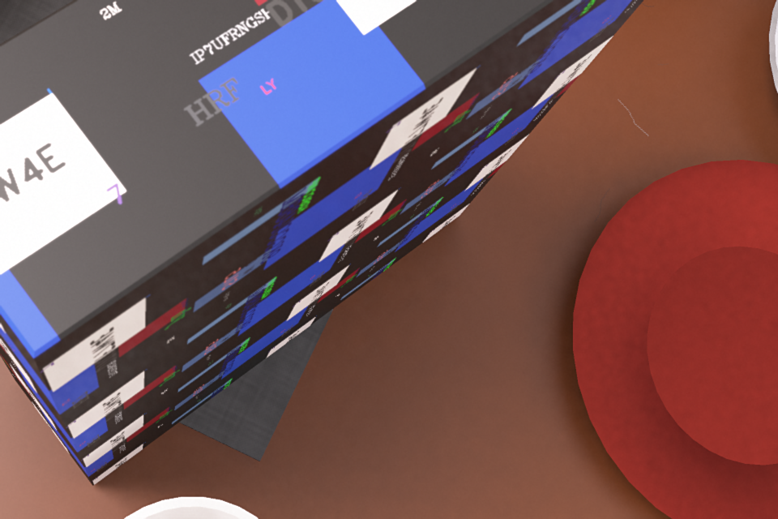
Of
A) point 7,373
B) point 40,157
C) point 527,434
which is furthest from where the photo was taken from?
point 527,434

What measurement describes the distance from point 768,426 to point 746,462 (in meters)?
0.020

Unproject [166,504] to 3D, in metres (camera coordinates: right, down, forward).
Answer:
(-0.070, 0.077, 0.391)

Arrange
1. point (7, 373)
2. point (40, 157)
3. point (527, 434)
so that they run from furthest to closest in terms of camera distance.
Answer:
point (527, 434) > point (7, 373) > point (40, 157)

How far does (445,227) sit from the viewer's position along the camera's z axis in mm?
547

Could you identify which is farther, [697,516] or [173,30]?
[697,516]

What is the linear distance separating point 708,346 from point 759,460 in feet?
0.176

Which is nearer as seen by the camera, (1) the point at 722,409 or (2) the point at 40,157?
(2) the point at 40,157

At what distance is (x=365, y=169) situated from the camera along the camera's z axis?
0.280 meters

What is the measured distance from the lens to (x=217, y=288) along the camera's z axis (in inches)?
11.18

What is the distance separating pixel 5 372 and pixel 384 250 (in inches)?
6.41

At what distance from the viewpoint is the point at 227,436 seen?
505mm

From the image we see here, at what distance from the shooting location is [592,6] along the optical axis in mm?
296

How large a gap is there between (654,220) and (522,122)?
16.9 cm

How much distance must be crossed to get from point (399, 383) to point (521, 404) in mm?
54

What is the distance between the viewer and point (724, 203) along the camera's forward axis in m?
0.564

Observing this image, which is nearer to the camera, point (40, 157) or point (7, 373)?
point (40, 157)

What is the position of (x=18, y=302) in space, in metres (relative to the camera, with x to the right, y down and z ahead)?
(-0.065, 0.008, 0.219)

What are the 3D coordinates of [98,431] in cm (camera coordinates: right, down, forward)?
(-8.4, 5.0, 36.0)

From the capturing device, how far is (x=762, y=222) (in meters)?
0.567

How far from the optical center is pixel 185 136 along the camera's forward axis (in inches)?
9.15

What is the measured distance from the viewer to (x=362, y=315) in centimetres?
53.0

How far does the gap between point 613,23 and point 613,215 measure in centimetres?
22.6
